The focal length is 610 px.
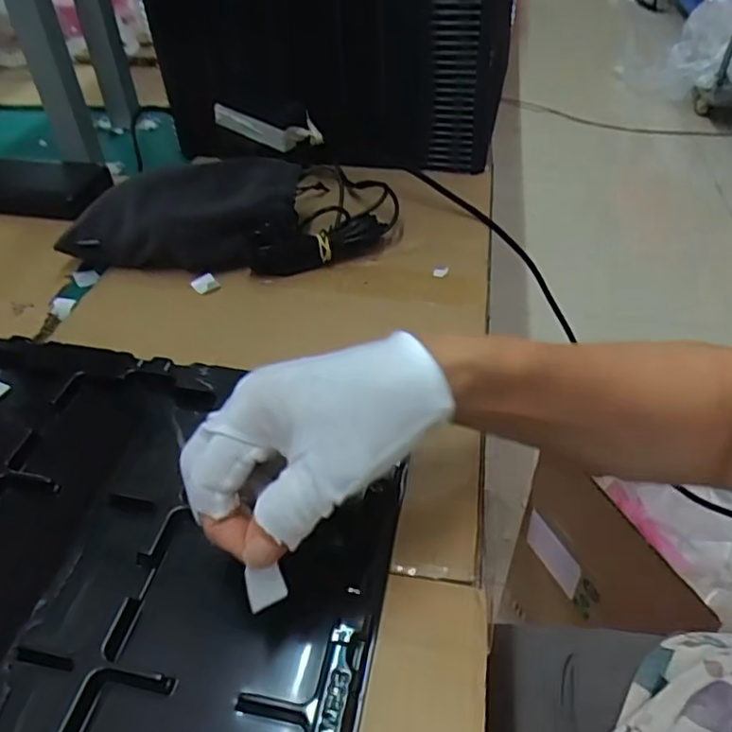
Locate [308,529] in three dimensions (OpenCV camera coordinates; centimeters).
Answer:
(-2.4, 6.9, 25.5)

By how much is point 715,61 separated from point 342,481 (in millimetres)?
2444

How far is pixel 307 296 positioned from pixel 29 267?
0.254 metres

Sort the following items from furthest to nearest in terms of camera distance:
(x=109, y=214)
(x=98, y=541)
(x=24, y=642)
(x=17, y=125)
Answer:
(x=17, y=125), (x=109, y=214), (x=98, y=541), (x=24, y=642)

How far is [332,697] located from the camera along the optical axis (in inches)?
9.94

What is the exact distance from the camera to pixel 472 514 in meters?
0.323

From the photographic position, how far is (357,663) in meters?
0.268

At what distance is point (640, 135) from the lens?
221.0cm

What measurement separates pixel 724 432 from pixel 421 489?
0.556 feet

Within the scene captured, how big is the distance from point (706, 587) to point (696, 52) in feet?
6.905

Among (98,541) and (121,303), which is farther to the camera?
(121,303)

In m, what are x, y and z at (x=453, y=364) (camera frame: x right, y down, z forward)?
(0.039, -0.001, 0.272)

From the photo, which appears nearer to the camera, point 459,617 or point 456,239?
point 459,617

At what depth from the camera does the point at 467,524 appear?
321 mm

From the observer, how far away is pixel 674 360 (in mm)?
327

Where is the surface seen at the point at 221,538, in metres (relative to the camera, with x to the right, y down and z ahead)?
(-0.062, 0.074, 0.261)

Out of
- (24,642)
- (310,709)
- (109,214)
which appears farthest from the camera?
(109,214)

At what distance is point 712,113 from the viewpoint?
219.9 cm

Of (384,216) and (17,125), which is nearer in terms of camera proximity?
(384,216)

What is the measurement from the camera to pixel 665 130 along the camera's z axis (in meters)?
2.194

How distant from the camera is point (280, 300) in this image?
18.78 inches

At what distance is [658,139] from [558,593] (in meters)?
1.942

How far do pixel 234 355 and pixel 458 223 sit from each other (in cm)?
23.0
